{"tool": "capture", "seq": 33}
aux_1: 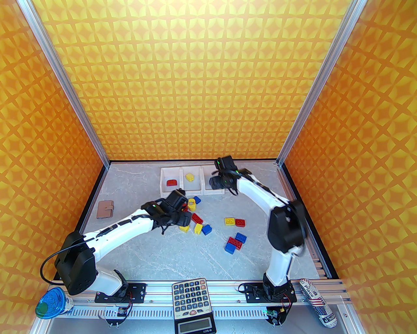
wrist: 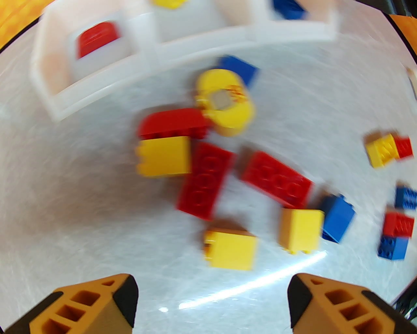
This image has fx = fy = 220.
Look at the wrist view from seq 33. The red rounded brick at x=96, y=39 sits 21cm from the camera.
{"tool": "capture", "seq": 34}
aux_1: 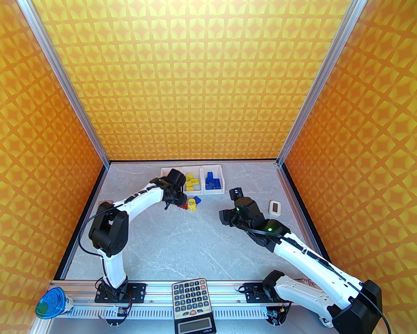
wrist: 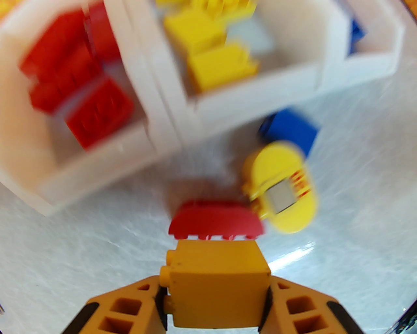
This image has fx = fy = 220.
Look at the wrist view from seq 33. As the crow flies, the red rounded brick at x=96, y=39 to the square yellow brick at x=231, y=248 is 28cm.
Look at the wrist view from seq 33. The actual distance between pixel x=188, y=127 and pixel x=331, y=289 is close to 16cm.
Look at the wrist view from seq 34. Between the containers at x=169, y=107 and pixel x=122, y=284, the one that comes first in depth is the containers at x=169, y=107.
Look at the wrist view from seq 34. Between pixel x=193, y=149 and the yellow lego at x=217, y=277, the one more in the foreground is the yellow lego at x=217, y=277.
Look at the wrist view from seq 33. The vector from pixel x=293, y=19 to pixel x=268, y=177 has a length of 23cm.
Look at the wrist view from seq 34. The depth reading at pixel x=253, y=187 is 14cm.
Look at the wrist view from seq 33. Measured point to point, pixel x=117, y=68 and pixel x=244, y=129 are 14cm apart.
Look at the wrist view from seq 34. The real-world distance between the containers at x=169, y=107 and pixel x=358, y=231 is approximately 21cm.
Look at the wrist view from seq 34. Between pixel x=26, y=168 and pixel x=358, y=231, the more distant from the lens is pixel x=358, y=231.
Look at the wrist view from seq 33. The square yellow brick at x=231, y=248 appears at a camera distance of 18cm.
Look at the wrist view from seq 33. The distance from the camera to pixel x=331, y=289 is 7cm.
